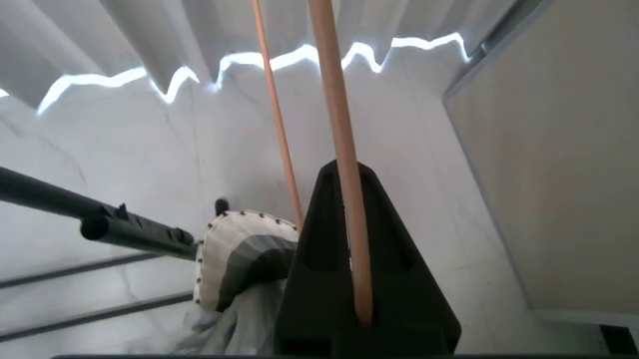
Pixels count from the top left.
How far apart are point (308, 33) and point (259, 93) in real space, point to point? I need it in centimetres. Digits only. 27.1
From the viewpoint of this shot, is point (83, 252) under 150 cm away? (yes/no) Yes.
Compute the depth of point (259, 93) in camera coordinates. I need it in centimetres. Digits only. 117.0
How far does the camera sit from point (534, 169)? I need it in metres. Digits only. 0.929
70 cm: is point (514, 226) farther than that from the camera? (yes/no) Yes.
